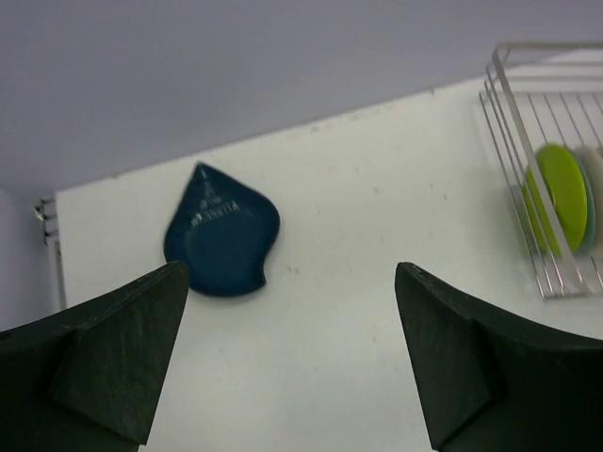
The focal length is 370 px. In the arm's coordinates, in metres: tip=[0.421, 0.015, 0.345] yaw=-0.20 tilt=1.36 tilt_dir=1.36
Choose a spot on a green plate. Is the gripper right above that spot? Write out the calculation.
Green plate: pixel (557, 193)
Where the gripper would land: (294, 371)
Offset right in the image: about 0.317 m
Offset up in the image: about 0.188 m
Image right, in the arm's axes = (cos(yaw), sin(yaw)) = (cos(-0.20), sin(-0.20)) = (0.980, -0.199)
Image up, in the arm's axes = (-sin(yaw), cos(yaw)) = (0.199, 0.980)
Move = offset right * image right + offset up * image up = 0.317 * (0.980, -0.199) + 0.188 * (0.199, 0.980) = (0.348, 0.121) m
Goal = tip + move = (0.421, 0.015) + (0.348, 0.121) = (0.769, 0.136) m
Length of the move = sqrt(0.348^2 + 0.121^2) = 0.368 m
Lined up (within 0.02 m)? 0.368 >= 0.02, so no
